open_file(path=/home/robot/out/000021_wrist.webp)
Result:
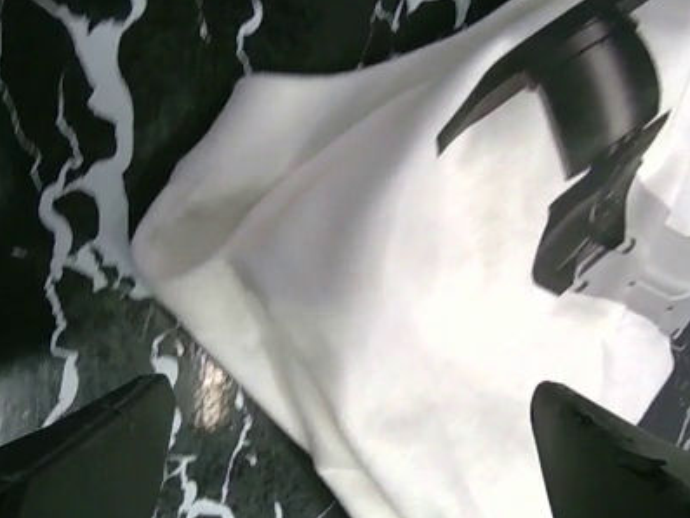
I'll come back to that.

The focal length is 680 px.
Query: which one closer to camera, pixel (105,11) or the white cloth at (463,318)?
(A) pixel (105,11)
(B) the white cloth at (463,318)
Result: (A) pixel (105,11)
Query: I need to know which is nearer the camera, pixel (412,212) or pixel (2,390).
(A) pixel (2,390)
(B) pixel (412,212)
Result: (A) pixel (2,390)
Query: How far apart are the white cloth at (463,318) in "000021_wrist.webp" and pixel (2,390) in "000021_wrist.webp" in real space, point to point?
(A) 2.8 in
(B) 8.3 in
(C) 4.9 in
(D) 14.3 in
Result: (C) 4.9 in
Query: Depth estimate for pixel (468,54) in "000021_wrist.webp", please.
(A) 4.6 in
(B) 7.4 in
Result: (B) 7.4 in
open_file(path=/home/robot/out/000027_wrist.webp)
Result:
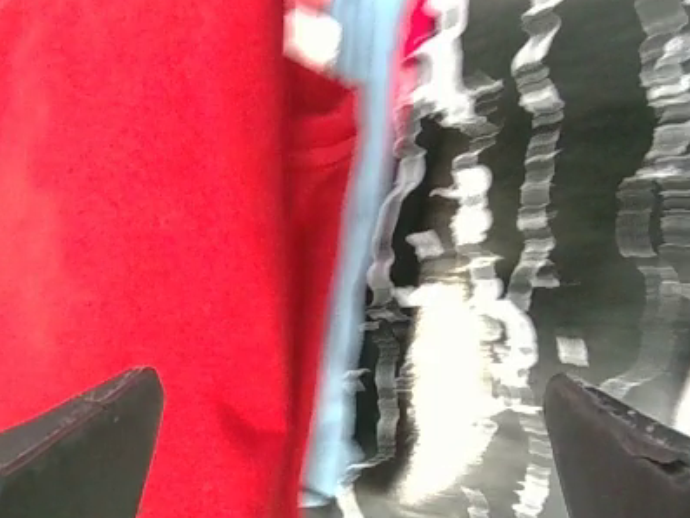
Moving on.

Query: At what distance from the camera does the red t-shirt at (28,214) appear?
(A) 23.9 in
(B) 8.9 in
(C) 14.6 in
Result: (B) 8.9 in
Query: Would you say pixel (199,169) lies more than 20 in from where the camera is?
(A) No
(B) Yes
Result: (A) No
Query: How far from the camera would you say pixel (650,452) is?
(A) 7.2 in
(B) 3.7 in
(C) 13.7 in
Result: (B) 3.7 in
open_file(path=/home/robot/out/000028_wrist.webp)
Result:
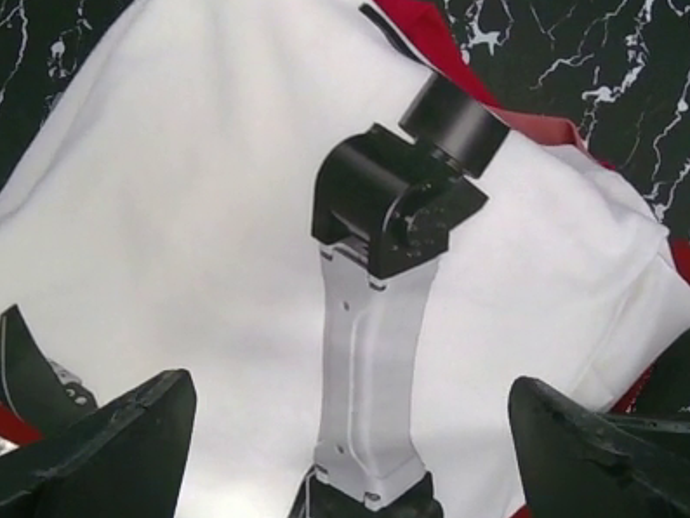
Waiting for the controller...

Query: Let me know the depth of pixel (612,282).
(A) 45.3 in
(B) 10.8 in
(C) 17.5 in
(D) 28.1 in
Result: (B) 10.8 in
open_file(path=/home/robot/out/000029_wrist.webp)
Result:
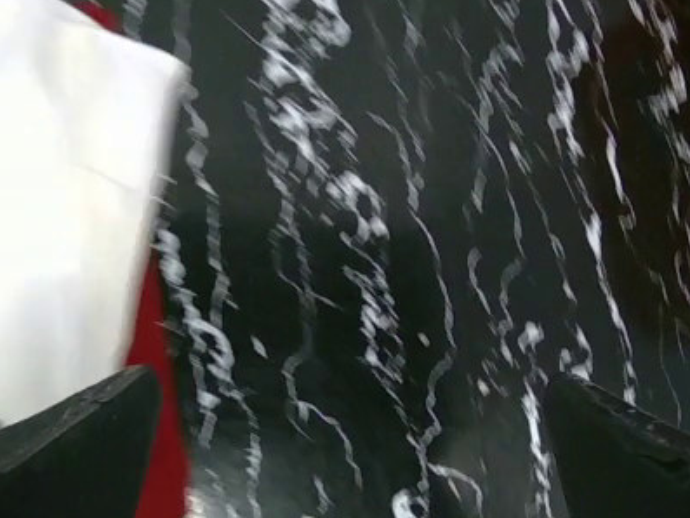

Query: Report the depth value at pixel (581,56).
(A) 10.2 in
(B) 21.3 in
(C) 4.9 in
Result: (B) 21.3 in
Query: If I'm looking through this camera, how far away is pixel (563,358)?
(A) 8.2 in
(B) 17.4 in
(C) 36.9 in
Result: (B) 17.4 in
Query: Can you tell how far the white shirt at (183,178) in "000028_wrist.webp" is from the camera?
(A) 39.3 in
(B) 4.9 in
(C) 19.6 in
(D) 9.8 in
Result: (D) 9.8 in
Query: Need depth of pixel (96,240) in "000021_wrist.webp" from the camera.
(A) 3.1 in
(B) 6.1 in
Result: (B) 6.1 in
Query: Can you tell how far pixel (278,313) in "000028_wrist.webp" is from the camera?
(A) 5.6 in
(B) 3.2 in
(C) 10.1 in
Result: (C) 10.1 in
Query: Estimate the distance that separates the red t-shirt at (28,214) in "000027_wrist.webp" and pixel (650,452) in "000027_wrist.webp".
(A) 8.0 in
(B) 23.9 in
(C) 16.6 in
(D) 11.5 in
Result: (A) 8.0 in
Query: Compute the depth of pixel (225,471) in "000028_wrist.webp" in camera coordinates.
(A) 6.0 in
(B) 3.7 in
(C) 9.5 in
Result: (C) 9.5 in
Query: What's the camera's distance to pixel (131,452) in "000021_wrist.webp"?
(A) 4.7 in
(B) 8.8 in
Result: (A) 4.7 in
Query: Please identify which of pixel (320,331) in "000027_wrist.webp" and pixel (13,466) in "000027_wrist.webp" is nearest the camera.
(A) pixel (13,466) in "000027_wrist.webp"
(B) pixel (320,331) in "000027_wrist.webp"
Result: (A) pixel (13,466) in "000027_wrist.webp"
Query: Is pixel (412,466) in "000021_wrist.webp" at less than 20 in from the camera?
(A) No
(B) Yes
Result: (B) Yes
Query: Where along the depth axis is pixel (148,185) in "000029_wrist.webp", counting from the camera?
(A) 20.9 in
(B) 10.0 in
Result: (B) 10.0 in
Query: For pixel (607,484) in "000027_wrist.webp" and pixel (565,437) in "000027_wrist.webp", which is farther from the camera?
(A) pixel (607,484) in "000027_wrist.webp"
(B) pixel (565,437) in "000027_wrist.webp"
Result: (B) pixel (565,437) in "000027_wrist.webp"
